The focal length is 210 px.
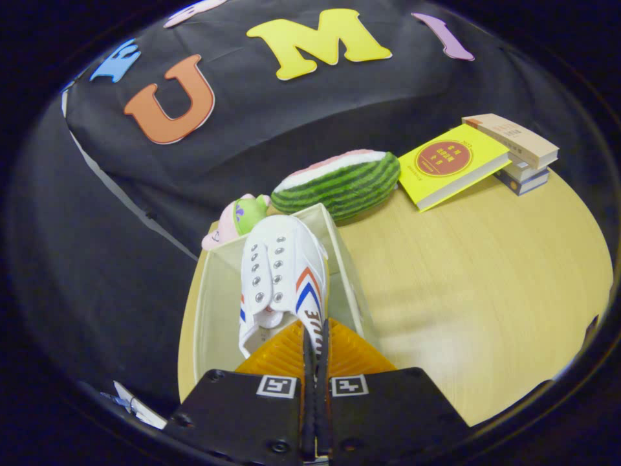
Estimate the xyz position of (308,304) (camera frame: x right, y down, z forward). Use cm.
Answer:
(-0.1, 5.5, 13.3)

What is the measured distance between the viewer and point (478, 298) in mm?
225

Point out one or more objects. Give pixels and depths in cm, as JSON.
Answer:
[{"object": "open storage box", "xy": [213, 303], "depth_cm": 24.8}]

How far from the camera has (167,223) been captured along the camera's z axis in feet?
2.552

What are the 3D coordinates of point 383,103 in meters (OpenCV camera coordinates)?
(0.214, -0.440, 0.468)

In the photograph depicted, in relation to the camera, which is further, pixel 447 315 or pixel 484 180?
pixel 484 180

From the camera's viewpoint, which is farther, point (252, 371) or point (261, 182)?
point (261, 182)

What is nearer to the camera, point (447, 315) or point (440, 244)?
point (447, 315)

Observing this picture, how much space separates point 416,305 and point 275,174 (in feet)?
1.920

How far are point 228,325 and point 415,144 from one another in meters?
0.744

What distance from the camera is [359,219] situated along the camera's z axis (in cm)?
44.2

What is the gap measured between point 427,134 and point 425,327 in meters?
0.651

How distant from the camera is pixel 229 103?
0.455m

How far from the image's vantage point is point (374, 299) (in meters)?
0.306

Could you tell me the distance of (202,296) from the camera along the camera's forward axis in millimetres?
238

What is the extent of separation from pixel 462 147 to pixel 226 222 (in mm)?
581

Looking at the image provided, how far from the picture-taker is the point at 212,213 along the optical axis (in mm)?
756

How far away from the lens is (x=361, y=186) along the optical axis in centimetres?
37.6
